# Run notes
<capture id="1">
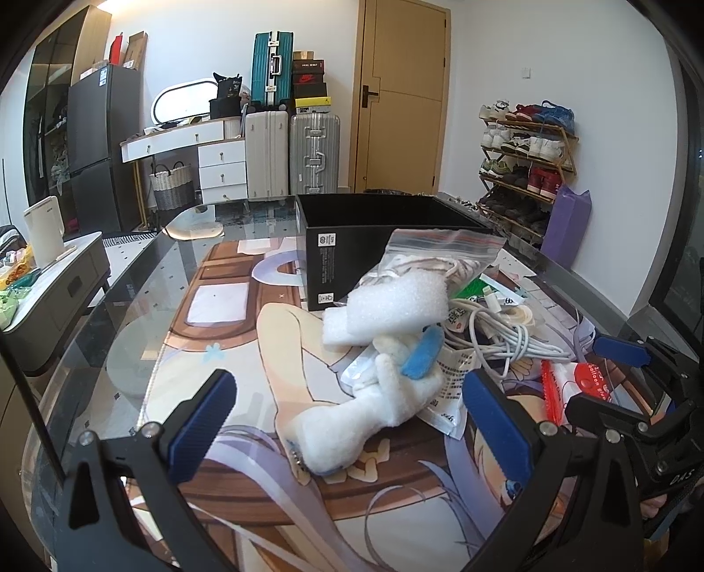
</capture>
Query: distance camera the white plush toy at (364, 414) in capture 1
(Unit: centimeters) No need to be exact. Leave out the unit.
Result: 12
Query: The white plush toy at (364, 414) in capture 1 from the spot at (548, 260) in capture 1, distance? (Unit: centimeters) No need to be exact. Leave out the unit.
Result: 46
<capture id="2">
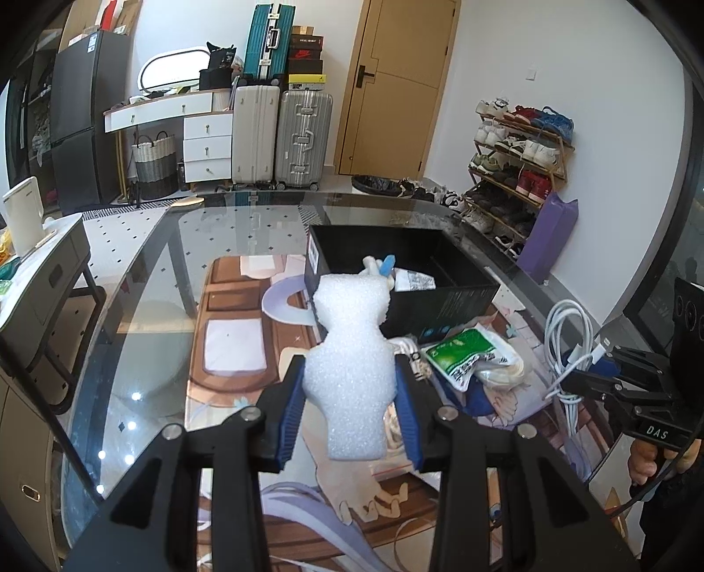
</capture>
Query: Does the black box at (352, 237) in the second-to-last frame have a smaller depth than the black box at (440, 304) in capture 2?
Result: yes
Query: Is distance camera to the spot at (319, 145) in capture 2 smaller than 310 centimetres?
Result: yes
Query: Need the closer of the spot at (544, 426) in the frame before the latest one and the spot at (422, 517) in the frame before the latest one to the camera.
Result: spot at (544, 426) in the frame before the latest one
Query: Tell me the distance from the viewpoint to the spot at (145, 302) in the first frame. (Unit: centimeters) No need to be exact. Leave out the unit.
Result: 23
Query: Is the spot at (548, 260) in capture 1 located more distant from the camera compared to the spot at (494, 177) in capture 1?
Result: no
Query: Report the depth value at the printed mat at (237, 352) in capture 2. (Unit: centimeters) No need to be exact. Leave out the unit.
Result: 22
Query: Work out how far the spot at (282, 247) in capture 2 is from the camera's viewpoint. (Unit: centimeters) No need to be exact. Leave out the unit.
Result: 38
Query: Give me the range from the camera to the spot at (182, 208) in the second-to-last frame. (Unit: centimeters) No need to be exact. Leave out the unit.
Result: 166
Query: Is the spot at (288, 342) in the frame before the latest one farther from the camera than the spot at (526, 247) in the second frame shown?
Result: no
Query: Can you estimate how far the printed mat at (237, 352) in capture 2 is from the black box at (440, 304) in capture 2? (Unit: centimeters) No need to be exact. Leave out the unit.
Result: 19
